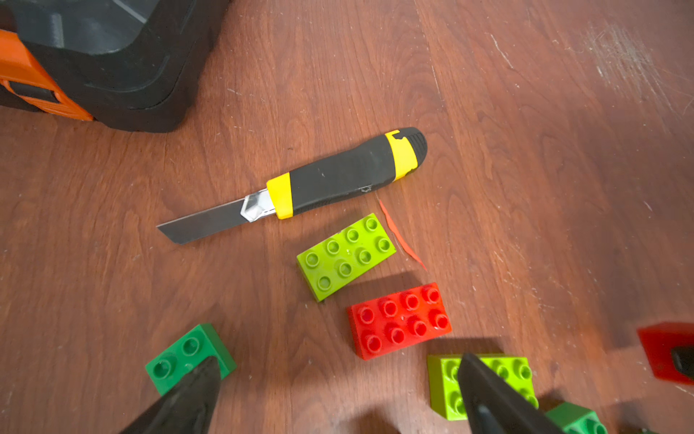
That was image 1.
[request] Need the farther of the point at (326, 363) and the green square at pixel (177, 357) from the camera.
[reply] point at (326, 363)
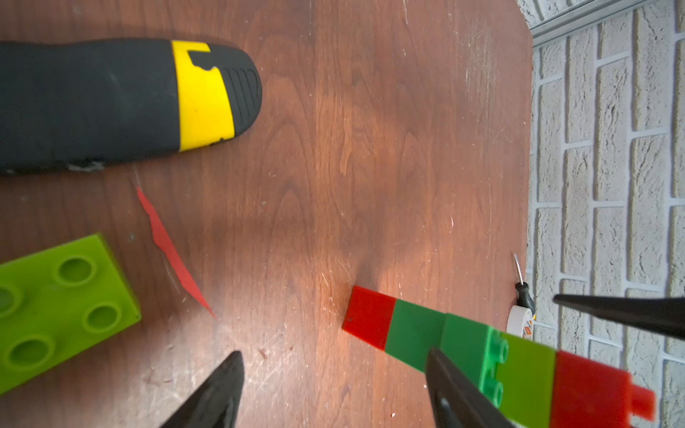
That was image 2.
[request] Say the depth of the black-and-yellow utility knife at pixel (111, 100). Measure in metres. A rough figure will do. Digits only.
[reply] 0.08
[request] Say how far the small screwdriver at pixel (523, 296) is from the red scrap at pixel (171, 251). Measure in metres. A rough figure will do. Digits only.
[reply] 0.60
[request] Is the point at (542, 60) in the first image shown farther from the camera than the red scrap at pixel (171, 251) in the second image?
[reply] Yep
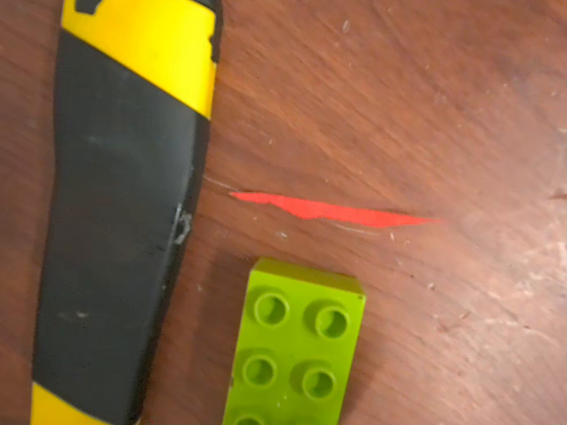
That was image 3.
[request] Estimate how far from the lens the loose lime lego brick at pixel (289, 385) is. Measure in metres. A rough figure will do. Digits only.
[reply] 0.11
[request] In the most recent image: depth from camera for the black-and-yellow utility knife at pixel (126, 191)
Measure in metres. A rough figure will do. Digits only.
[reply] 0.11
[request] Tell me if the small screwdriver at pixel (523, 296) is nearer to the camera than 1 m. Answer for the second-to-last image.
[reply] Yep
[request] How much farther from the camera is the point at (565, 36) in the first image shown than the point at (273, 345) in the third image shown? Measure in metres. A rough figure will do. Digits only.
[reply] 0.21
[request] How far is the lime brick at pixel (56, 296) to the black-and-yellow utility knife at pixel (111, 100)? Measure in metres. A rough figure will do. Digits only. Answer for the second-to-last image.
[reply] 0.06
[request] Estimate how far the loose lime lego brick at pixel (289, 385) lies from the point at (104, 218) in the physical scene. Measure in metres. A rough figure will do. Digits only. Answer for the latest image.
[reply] 0.07
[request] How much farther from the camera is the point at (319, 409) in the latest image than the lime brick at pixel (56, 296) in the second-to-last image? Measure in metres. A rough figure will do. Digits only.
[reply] 0.03
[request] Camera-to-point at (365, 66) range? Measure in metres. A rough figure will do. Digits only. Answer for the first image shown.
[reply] 0.25
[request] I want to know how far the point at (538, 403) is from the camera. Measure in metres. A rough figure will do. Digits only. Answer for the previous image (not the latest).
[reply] 0.10
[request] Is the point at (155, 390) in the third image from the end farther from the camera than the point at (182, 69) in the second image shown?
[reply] Yep
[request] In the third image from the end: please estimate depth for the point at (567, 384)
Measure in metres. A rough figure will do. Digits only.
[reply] 0.18
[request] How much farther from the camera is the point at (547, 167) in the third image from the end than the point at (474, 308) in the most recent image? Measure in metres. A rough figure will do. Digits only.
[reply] 0.12
